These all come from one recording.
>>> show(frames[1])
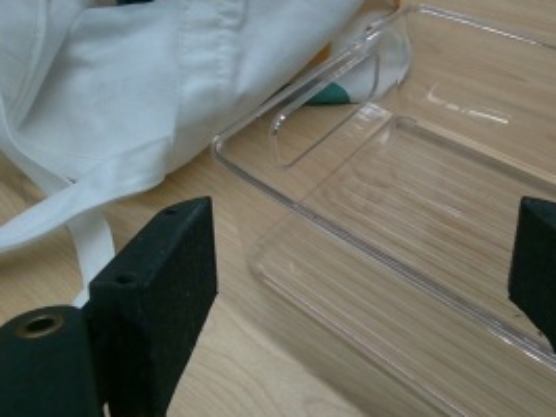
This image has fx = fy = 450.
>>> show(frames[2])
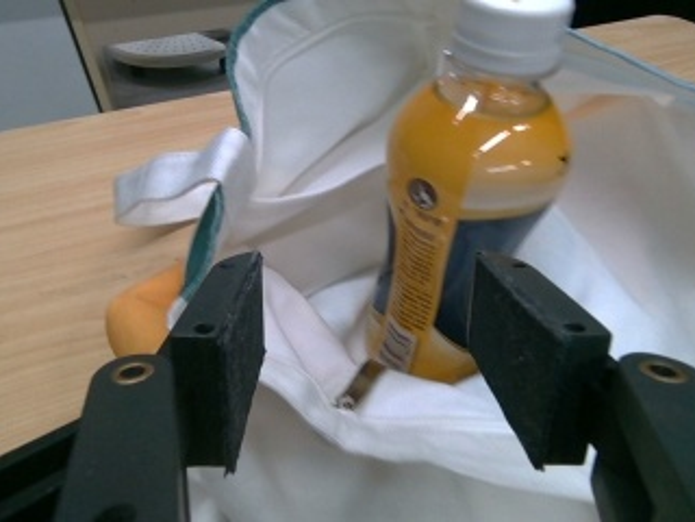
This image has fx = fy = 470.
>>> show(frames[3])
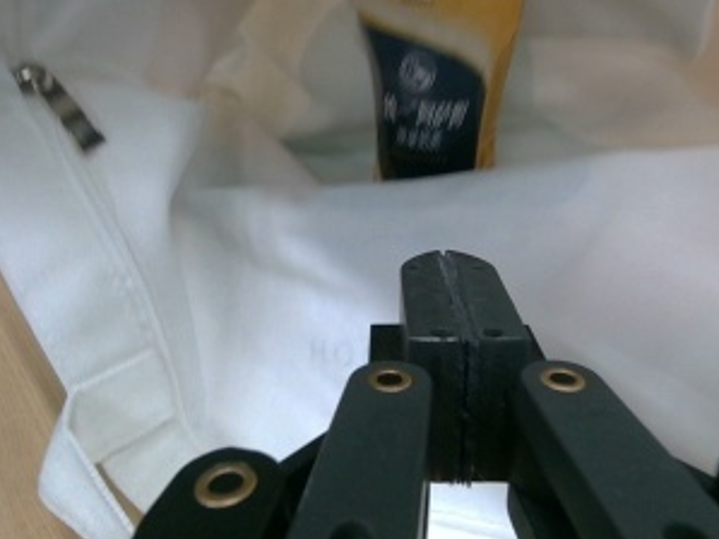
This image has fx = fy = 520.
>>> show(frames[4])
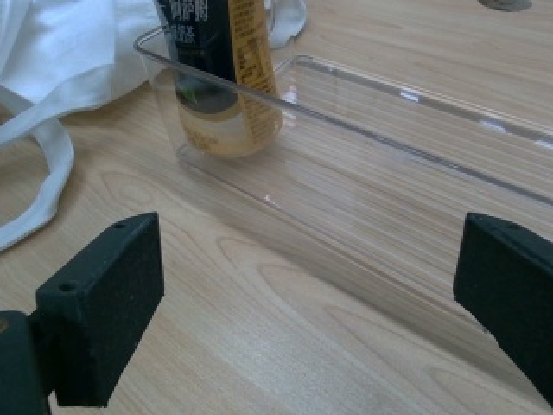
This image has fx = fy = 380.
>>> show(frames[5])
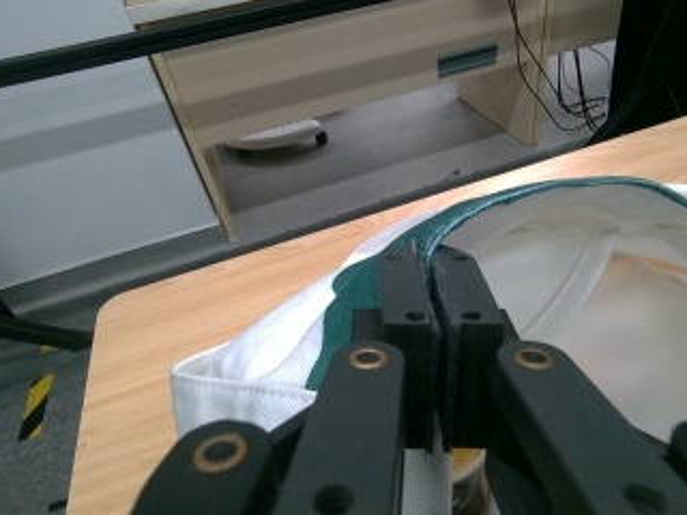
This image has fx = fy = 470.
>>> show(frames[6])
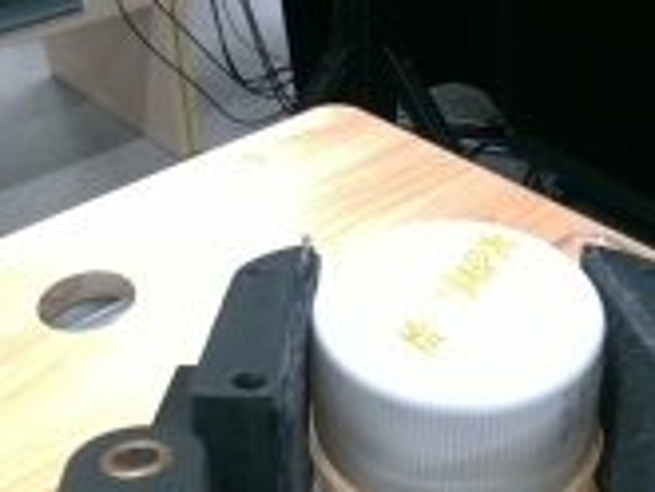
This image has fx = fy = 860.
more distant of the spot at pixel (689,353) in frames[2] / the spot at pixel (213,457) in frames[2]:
spot at pixel (689,353) in frames[2]
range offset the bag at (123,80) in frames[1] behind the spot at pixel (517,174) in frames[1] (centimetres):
4.6
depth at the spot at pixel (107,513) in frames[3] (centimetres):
18.2
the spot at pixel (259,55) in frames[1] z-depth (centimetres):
25.5
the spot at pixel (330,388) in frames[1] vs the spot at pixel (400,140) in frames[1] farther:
spot at pixel (400,140) in frames[1]
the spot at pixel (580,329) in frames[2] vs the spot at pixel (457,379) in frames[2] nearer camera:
spot at pixel (580,329) in frames[2]
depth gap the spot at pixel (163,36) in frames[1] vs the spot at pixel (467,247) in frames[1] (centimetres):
7.1
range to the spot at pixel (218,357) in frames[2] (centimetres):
7.1
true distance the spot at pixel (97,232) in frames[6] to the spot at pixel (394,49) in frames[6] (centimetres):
110.5
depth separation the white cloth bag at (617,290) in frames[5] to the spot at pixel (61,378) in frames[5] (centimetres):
105.9
